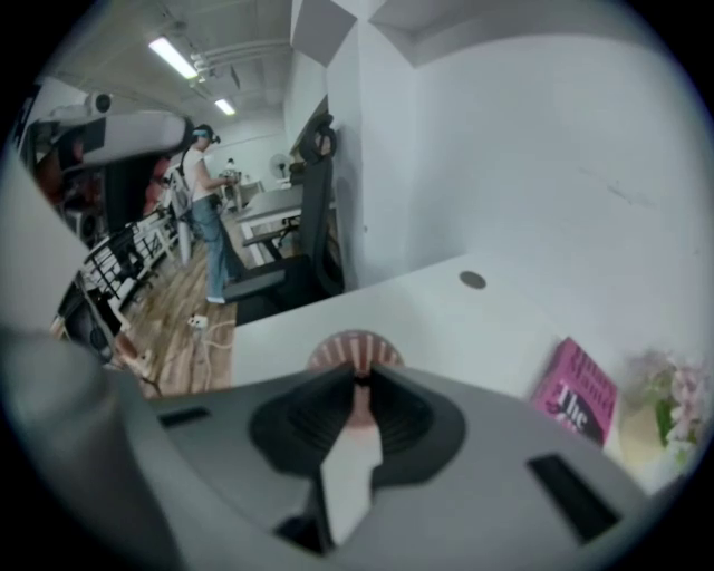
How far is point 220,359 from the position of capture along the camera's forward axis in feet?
3.14

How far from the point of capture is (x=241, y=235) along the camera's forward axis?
2.72 metres

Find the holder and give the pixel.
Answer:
(355, 347)

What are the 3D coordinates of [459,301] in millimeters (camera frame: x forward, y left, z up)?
(310, -194, -41)

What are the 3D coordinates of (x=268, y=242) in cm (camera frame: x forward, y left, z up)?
(95.8, 59.0, 24.4)

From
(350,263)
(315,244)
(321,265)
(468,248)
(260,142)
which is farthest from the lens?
(260,142)

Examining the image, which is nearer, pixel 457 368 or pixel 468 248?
pixel 457 368

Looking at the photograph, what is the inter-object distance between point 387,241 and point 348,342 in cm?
59.8

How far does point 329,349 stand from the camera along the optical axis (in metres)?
0.15

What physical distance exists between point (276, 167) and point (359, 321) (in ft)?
19.43

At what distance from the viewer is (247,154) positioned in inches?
146.45

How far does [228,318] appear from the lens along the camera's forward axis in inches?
49.79

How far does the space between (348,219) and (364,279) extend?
0.29 meters

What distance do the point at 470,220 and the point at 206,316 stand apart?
204.2 cm

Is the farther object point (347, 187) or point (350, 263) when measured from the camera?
point (350, 263)

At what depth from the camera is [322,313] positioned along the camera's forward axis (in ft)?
0.99

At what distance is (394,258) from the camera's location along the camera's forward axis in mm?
766

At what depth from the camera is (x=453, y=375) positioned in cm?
20.8
